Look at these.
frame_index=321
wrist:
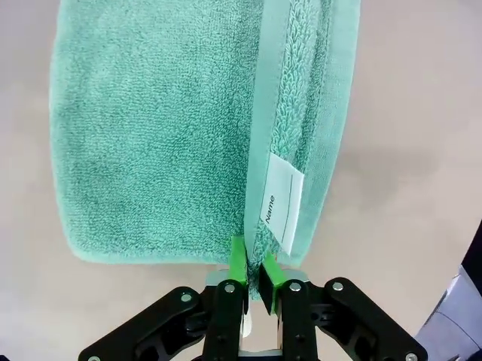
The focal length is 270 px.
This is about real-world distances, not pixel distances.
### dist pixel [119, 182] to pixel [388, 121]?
~6.3 in

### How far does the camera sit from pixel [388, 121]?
~5.6 in

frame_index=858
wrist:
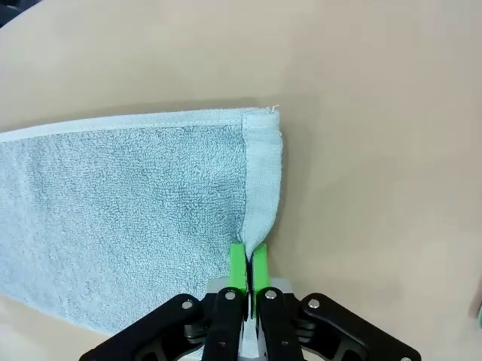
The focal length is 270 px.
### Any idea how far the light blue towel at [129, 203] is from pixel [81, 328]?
~6.9 in

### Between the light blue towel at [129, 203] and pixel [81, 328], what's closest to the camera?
the light blue towel at [129, 203]

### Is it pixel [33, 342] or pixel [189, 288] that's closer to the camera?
pixel [189, 288]

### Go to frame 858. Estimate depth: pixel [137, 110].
~5.9 in

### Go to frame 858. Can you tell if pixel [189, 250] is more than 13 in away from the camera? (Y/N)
N

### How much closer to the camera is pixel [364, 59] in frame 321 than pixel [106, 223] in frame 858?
0.9 in

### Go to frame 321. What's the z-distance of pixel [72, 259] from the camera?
~7.1 in

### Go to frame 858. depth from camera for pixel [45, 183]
~6.0 in

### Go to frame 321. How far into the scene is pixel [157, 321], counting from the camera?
~3.4 in

